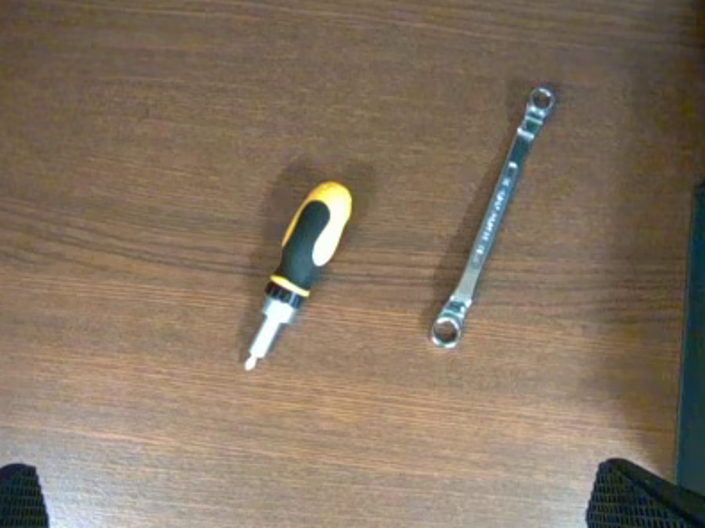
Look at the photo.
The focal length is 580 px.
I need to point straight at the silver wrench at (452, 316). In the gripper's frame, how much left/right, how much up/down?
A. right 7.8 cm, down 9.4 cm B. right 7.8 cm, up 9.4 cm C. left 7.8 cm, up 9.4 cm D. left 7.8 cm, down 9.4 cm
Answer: A. right 7.8 cm, down 9.4 cm
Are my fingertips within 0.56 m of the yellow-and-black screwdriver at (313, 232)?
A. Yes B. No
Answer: A. Yes
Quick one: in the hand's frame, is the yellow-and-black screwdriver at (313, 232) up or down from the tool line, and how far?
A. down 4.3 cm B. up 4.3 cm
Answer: A. down 4.3 cm
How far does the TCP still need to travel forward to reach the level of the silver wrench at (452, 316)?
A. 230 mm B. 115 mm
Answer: A. 230 mm
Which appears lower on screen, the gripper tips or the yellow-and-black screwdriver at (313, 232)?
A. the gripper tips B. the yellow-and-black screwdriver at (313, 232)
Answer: A. the gripper tips
